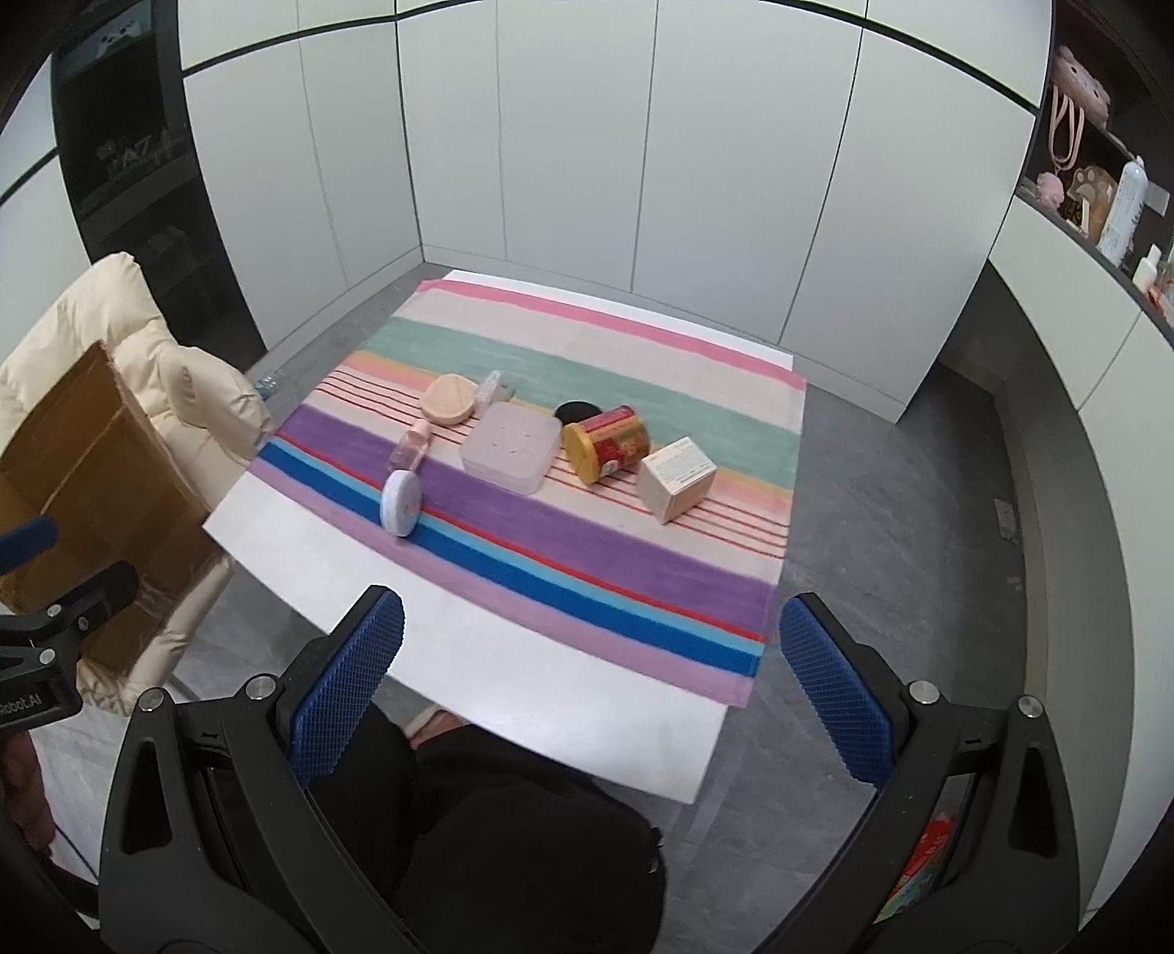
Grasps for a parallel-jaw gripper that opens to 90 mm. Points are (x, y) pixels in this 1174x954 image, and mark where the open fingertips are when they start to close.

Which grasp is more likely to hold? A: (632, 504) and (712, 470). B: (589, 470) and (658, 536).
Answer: A

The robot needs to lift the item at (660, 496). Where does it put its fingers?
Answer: [[636, 464], [688, 522]]

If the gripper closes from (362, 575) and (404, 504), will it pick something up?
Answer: No

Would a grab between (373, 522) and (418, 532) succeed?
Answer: Yes

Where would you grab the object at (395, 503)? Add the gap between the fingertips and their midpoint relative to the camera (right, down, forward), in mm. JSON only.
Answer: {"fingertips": [[382, 542], [424, 476]], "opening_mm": 73, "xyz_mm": [-161, 39, 369]}

